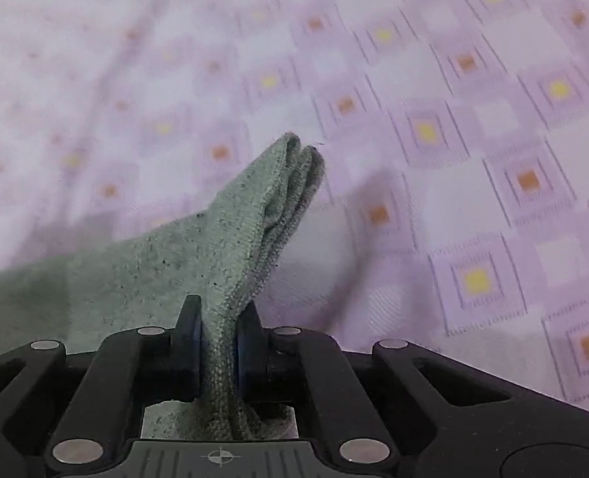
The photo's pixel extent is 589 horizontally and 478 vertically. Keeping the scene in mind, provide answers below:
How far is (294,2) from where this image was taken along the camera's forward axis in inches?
13.51

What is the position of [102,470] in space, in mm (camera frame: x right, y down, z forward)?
(-23, 30, 54)

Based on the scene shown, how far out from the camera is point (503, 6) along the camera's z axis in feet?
0.882

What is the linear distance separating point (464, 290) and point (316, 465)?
165mm

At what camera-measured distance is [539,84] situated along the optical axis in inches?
9.29

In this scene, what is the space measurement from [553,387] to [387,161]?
0.471ft

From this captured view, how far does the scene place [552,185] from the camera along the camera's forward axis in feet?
0.691

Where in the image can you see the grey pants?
(225,245)

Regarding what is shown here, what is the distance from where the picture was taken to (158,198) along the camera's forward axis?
0.305 meters

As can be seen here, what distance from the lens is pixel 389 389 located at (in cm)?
8.4

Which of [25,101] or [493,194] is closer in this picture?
[493,194]

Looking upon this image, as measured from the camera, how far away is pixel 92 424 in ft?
0.203

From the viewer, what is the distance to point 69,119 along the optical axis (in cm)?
39.3

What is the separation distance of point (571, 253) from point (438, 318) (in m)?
0.068

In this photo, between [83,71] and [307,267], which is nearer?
[307,267]

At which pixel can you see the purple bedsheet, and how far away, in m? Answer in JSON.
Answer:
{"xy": [518, 128], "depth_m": 0.231}

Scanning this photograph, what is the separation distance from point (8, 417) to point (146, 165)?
0.286 meters

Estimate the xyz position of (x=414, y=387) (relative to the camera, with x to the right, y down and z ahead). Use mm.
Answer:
(21, 25, 78)

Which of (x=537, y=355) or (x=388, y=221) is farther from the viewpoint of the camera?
(x=388, y=221)
